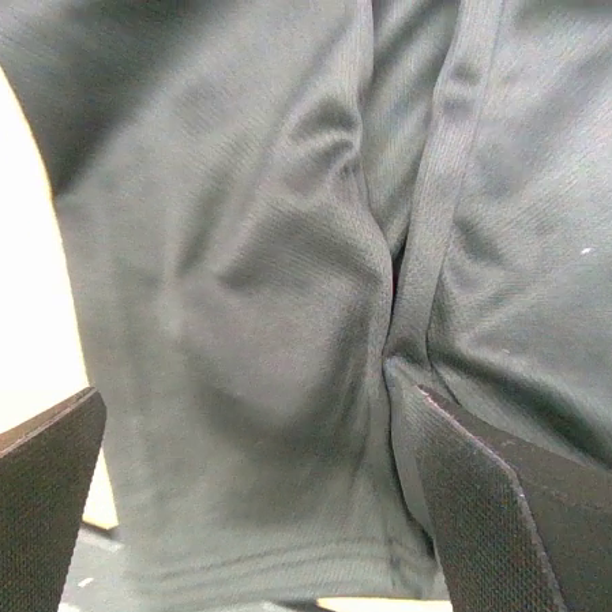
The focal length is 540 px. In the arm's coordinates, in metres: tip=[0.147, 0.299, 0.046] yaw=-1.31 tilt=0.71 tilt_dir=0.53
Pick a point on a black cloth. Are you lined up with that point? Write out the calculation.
Black cloth: pixel (331, 205)
Where the gripper would land if lowered straight down: (276, 371)
Offset right in the picture ≈ 0.019 m
Offset up in the picture ≈ 0.054 m
Picture right, in the arm's axes = (cos(yaw), sin(yaw)) = (cos(-1.31), sin(-1.31)) = (0.258, -0.966)
Picture up, in the arm's axes = (-sin(yaw), cos(yaw)) = (0.966, 0.258)
Move = offset right × picture right + offset up × picture up = 0.019 × (0.258, -0.966) + 0.054 × (0.966, 0.258) = (0.057, -0.004) m
Goal = tip + move = (0.147, 0.299) + (0.057, -0.004) = (0.204, 0.295) m
Length of the move = √(0.057² + (-0.004)²) = 0.057 m
Lined up (within 0.02 m)? 0.057 ≥ 0.02, so no
